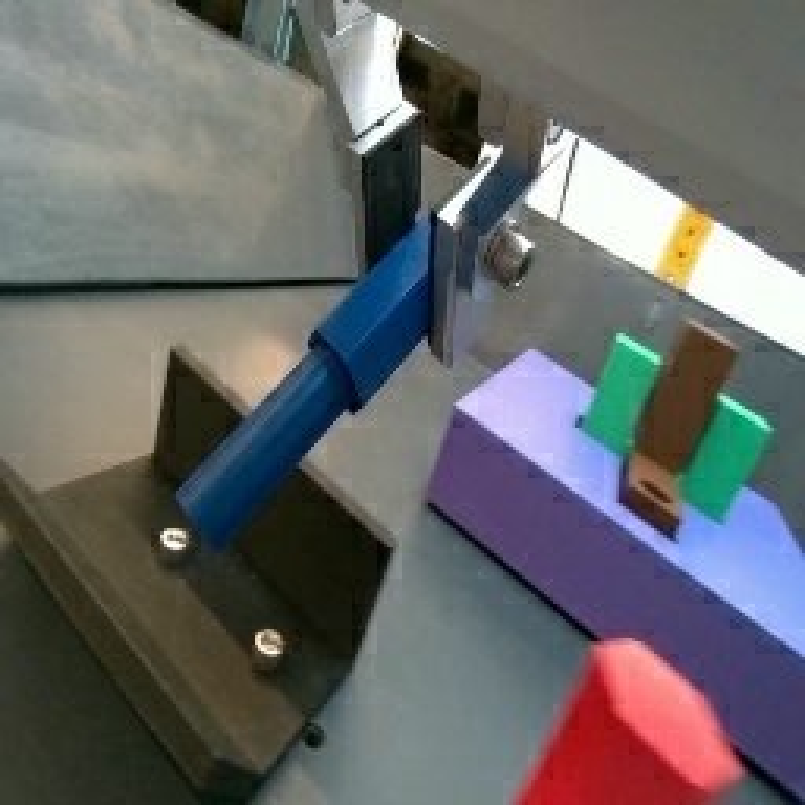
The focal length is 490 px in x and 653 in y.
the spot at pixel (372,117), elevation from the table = 14.5 centimeters
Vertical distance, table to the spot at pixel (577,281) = 10.9 centimeters
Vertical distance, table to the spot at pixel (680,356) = 11.7 centimeters
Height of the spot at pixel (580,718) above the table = 9.2 centimeters
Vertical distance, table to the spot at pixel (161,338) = 0.0 centimeters
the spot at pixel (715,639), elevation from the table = 3.8 centimeters
